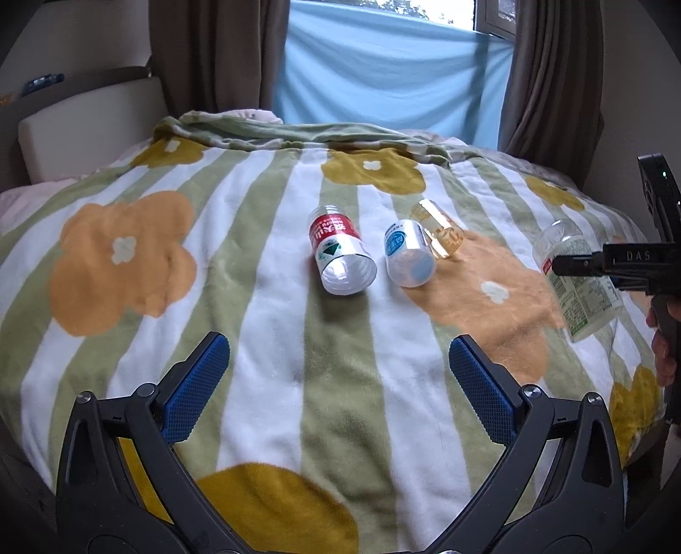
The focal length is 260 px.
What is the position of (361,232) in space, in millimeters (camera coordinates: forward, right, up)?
(408, 32, 47)

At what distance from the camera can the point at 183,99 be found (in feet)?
2.501

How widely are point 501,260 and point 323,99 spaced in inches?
39.25

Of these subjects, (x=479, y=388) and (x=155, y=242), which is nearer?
(x=479, y=388)

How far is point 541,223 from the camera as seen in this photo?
47.1 centimetres

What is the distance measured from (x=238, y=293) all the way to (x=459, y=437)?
0.280 m

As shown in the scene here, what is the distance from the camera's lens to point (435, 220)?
1.173 ft

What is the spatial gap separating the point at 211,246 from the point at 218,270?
54 millimetres

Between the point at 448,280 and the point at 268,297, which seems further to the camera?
the point at 448,280

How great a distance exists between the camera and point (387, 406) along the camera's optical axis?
195 millimetres

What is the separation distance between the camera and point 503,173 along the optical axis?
1.975 feet

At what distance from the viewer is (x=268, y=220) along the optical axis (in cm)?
41.0

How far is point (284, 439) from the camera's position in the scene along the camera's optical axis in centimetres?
17.1

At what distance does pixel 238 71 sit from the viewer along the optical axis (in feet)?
2.335

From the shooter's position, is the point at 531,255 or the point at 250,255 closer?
the point at 250,255

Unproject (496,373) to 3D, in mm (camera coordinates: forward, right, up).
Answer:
(76, 56, -40)

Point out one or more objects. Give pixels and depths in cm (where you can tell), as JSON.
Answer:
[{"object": "white padded bench", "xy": [85, 123]}, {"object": "blue sheet", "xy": [383, 72], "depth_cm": 90.7}]

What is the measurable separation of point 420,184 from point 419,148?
0.534 ft
